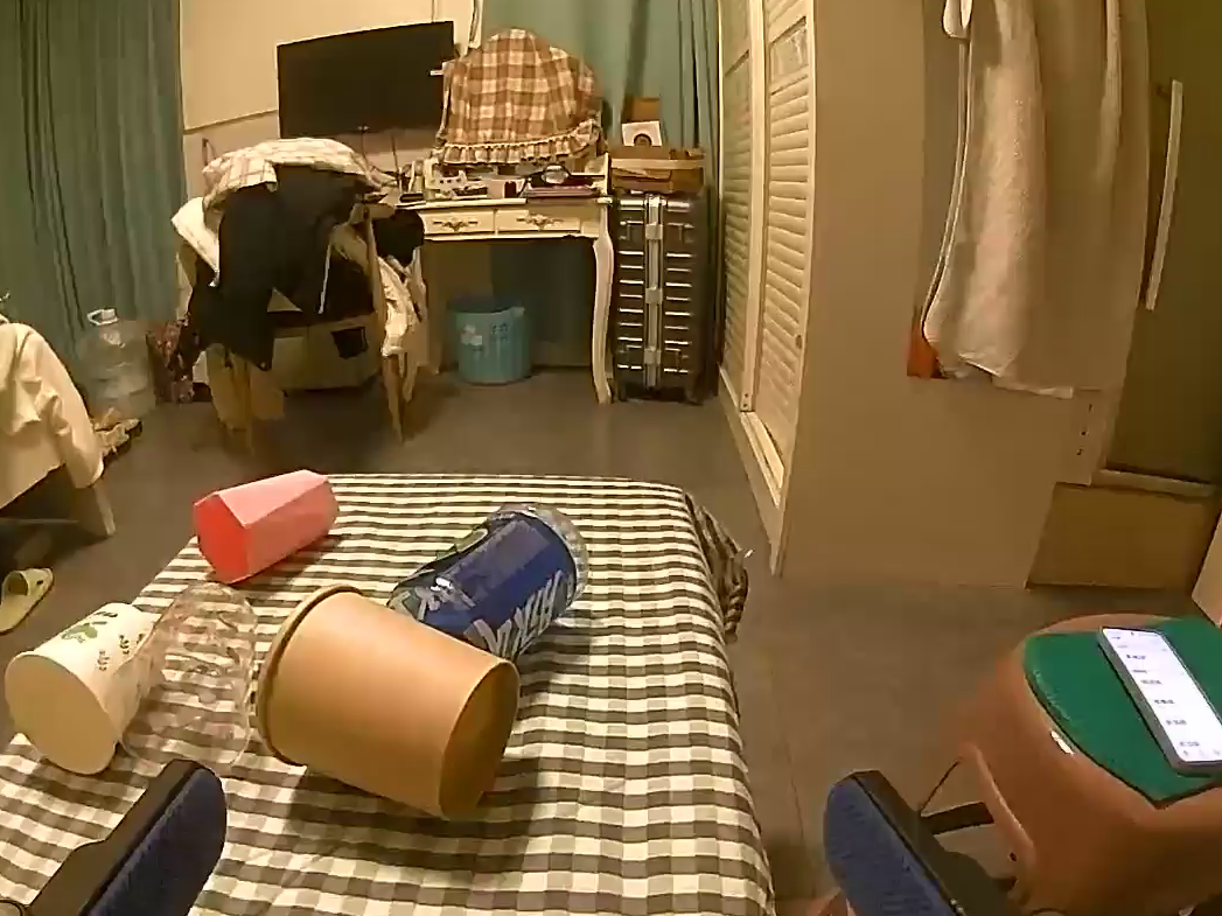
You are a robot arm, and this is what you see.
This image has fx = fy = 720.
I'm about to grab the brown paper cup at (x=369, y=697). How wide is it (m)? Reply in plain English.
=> It measures about 0.073m.
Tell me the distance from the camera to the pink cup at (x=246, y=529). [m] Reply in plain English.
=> 0.444m.
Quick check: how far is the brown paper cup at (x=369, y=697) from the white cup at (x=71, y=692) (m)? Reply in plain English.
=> My estimate is 0.158m.
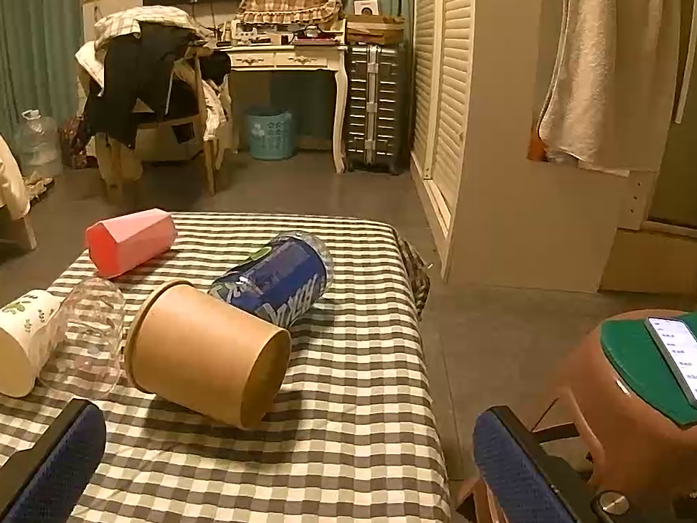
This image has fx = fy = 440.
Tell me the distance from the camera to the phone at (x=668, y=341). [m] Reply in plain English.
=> 0.387m.
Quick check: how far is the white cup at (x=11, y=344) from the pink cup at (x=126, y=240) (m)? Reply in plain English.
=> My estimate is 0.188m.
